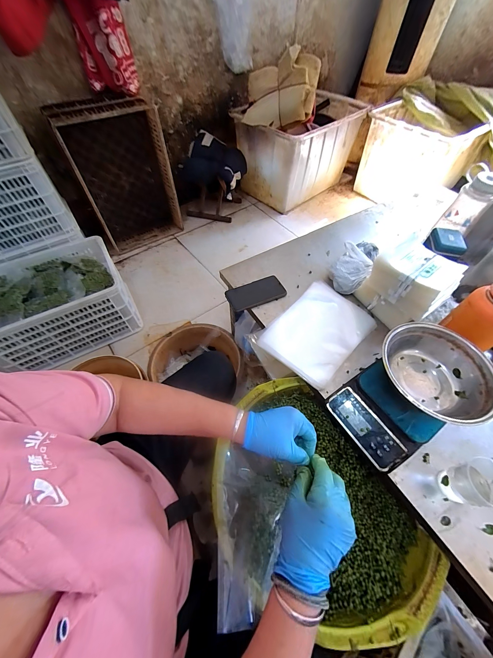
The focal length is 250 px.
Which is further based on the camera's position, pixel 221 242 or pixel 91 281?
pixel 221 242

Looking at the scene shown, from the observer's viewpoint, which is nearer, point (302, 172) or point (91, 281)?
point (91, 281)

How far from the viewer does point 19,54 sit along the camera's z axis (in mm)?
844

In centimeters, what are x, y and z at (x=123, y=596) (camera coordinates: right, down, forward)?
(-11.7, 25.3, 23.4)

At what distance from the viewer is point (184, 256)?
4.550 ft

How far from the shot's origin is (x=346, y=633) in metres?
0.362

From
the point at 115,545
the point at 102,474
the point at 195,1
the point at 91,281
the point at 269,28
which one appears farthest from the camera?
the point at 269,28

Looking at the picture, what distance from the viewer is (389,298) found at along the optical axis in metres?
0.571

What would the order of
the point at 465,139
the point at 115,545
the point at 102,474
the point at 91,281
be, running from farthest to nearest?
the point at 465,139 > the point at 91,281 > the point at 102,474 > the point at 115,545

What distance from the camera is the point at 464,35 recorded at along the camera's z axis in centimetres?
165.9

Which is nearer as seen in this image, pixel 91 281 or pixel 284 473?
pixel 284 473

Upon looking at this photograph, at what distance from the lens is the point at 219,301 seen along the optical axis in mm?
1195

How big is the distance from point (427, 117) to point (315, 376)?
7.292 ft

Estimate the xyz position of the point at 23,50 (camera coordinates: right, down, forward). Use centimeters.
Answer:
(-74.1, -92.5, 82.2)

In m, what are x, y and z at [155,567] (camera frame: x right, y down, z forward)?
(-0.109, 0.285, 0.296)

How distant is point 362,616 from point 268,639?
9.45 inches

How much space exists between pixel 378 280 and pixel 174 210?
4.010ft

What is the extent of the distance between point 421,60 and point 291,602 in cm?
265.7

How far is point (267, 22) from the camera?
1.521m

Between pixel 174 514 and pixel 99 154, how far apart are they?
1324mm

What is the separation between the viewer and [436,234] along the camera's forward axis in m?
0.626

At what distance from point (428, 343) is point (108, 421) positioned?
1.916 ft

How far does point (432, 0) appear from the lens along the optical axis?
1.470m
